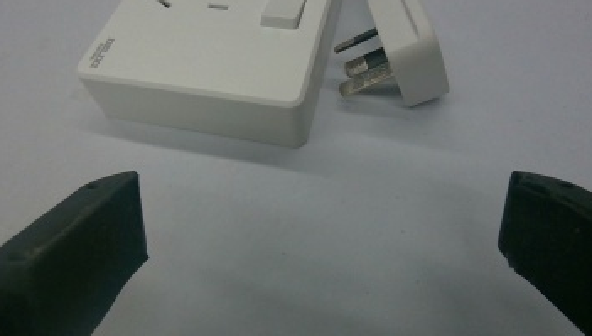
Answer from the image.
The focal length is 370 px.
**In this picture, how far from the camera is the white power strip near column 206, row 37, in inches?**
5.3

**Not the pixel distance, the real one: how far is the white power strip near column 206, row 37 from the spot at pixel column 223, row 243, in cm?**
7.5

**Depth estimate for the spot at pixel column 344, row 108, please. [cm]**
14.6

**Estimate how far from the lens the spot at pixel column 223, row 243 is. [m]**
0.121

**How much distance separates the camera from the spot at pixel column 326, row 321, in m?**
0.108

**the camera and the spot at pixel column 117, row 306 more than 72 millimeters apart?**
yes

